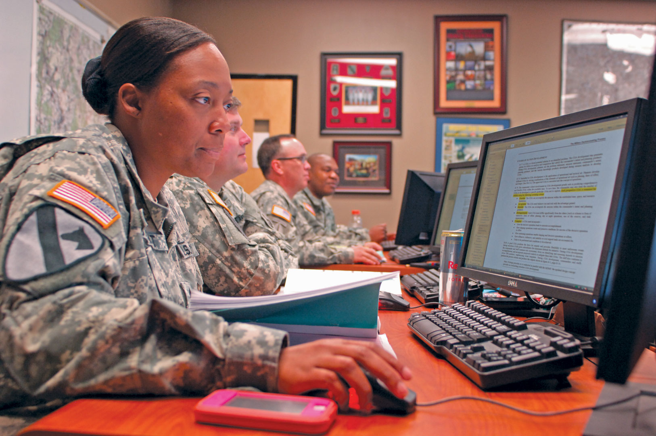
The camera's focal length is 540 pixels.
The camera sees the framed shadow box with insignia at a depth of 358 centimeters.
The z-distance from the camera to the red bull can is 117 centimeters.
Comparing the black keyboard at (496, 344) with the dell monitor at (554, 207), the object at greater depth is the dell monitor.
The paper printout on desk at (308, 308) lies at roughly 82 centimeters from the camera.
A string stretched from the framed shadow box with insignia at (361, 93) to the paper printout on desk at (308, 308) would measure 293 centimeters.
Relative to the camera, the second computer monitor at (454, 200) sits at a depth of 182 centimeters.
